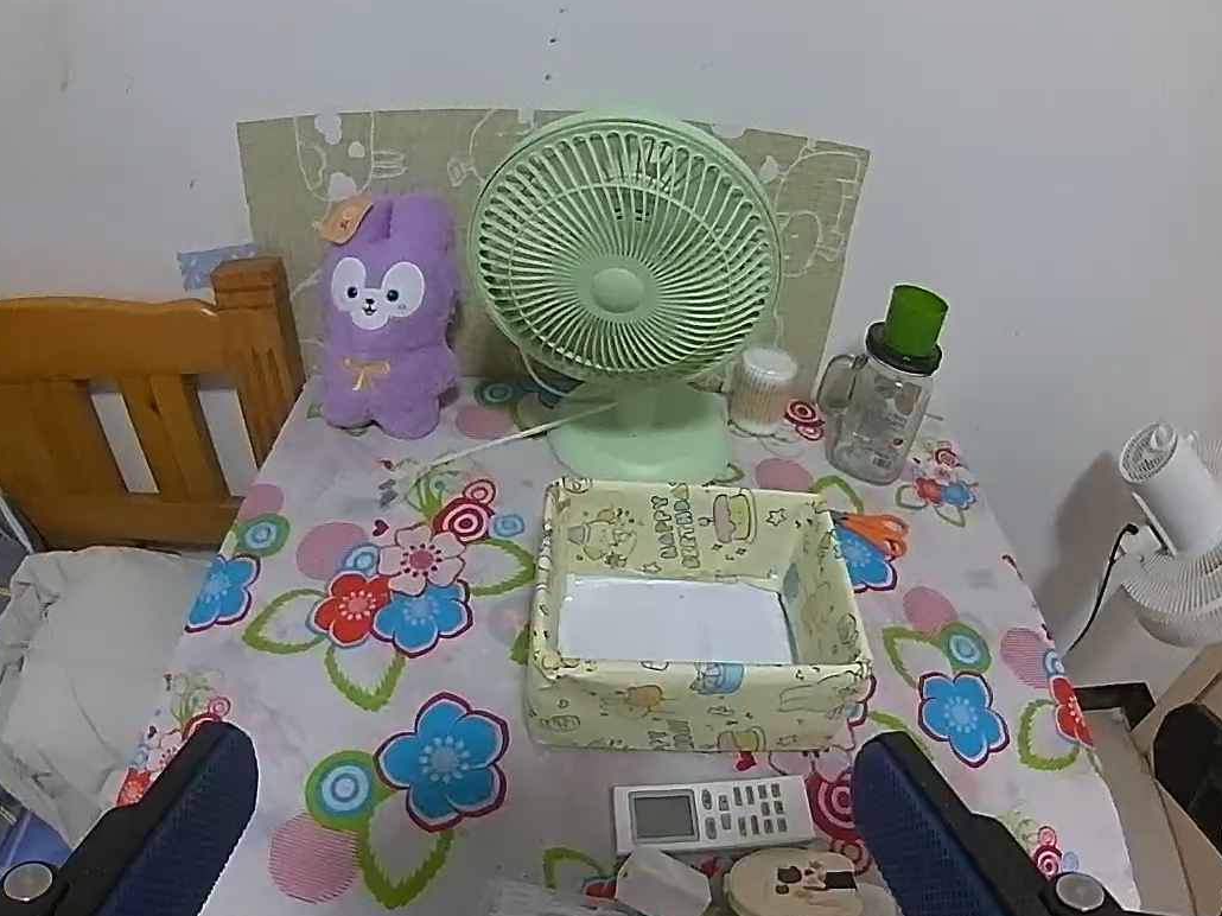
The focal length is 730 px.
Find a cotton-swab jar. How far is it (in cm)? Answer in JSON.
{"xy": [763, 373], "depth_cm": 67.1}
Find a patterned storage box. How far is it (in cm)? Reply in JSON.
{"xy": [763, 539], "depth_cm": 51.8}
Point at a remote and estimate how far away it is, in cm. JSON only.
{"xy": [743, 812], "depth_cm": 40.7}
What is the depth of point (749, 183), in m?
0.419
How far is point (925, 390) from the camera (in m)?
0.593
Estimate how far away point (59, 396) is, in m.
0.756
